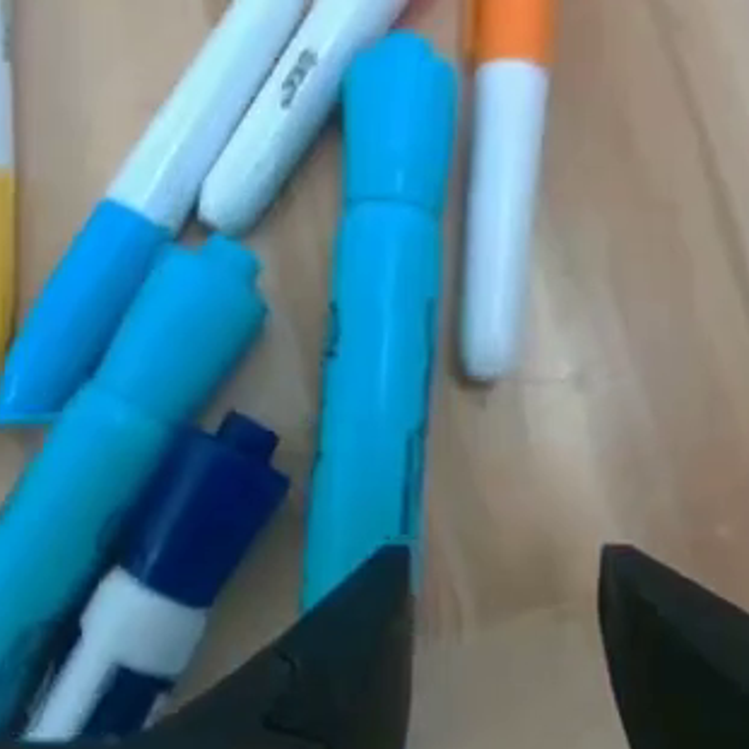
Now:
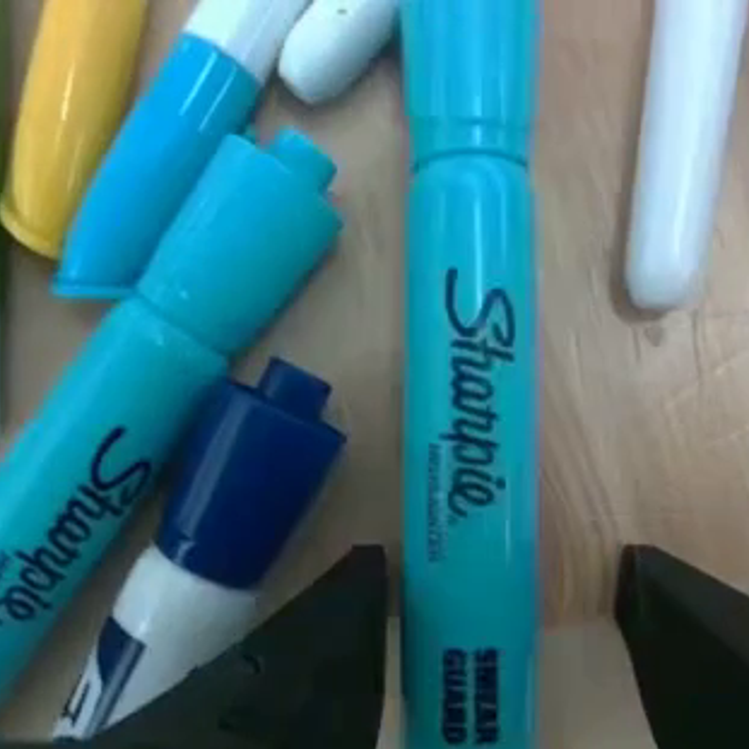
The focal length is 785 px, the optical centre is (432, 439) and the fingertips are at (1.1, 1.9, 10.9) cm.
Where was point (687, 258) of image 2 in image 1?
[508, 333]
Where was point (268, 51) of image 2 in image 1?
[182, 204]
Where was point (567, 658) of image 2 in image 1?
[432, 668]
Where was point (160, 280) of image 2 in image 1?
[118, 364]
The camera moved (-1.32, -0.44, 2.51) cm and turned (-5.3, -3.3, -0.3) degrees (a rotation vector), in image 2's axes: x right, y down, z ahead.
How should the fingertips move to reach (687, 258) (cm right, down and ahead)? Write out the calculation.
In image 1: (508, 333)
Lens distortion: small
Without the rotation = (508, 333) rotated by (5.3, 3.3, 0.3) degrees = (556, 257)
Disparity in x = 556 - 687 = -131 px
Pixels from centre = 556 - 432 = 124 px
Depth = (focal length × move right - pixels from centre × move ahead) / disparity = (785 × (-1.32) - 124 × 2.51) / (-131) = (-1036.2 - 311.24) / (-131) = -1347.44 / (-131) = 10.3 cm
Right of the camera = (x - centre x) × depth / focal length = (687 - 432) × 10.3 / 785 = 3.3 cm
Down from the camera = (y - centre y) × depth / focal length = (258 - 439) × 10.3 / 785 = -2.4 cm
From the fingertips = (right, down, depth) - fingertips = (3.3, -2.4, 10.3) - (1.1, 1.9, 10.9) = (2.2, -4.3, -0.6) cm
Between the fingers? no
